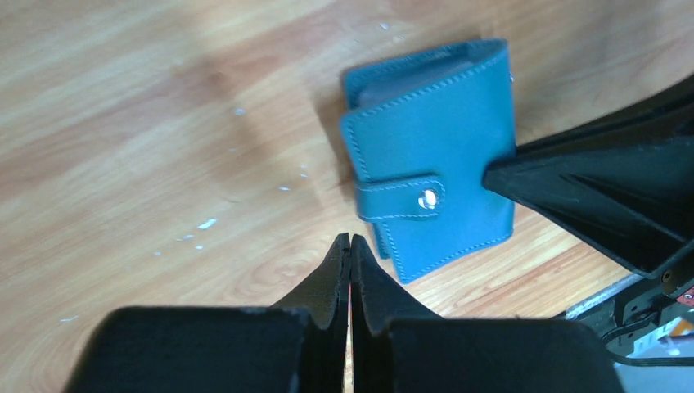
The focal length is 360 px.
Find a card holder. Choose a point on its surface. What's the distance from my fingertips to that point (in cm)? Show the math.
Where the fingertips would meet: pixel (349, 241), depth ≈ 14.9 cm
Card holder: pixel (427, 126), depth ≈ 15.0 cm
Ahead = object depth - fingertip depth = 15.0 - 14.9 = 0.1 cm
Right of the fingertips ≈ 3.3 cm
Down from the fingertips ≈ -4.9 cm
Total distance = √(ahead² + right² + down²) = √(0.1² + 3.3² + (-4.9)²) = 5.9 cm
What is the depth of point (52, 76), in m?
0.120
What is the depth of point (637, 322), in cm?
31.2
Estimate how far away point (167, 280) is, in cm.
16.9
